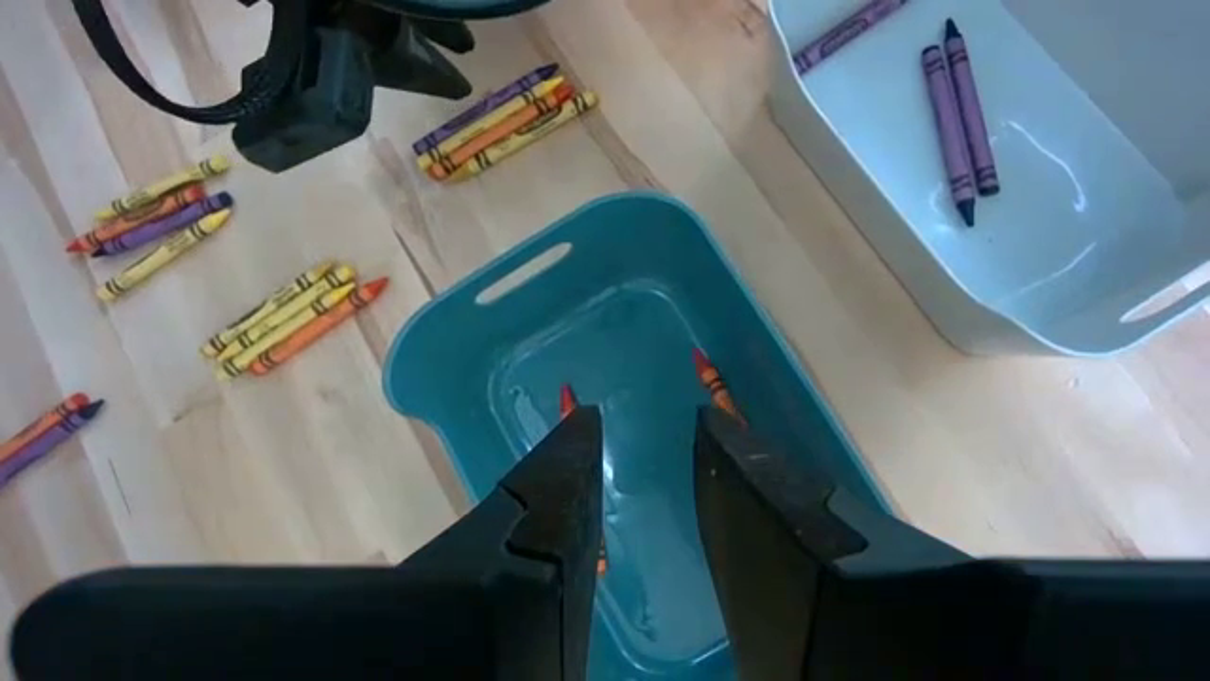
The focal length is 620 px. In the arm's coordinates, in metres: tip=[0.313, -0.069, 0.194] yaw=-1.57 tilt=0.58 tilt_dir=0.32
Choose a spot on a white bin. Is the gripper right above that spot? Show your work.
White bin: at (1059, 173)
Where the gripper would land: (705, 449)
Offset right in the image ≈ 0.171 m
Offset up in the image ≈ 0.128 m
Image right, in the arm's axes = (cos(yaw), sin(yaw)) = (cos(-1.57), sin(-1.57)) = (0.001, -1.000)
Image up, in the arm's axes = (-sin(yaw), cos(yaw)) = (1.000, 0.001)
Move = offset right × image right + offset up × image up = 0.171 × (0.001, -1.000) + 0.128 × (1.000, 0.001) = (0.128, -0.171) m
New position = tip + move = (0.313, -0.069) + (0.128, -0.171) = (0.441, -0.240) m
Length of the move = √(0.128² + (-0.171)²) = 0.214 m
Lined up (within 0.02 m)? 0.214 ≥ 0.02, so no
